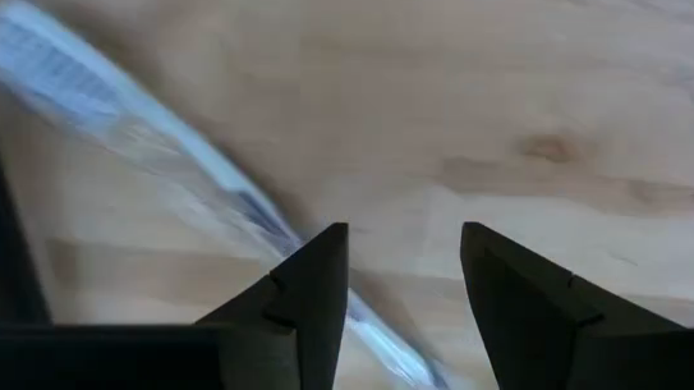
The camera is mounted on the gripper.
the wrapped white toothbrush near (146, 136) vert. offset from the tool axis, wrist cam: Up by 2.4cm.
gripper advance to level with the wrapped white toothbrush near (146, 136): 1.2cm.
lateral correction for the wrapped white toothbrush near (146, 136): Left.
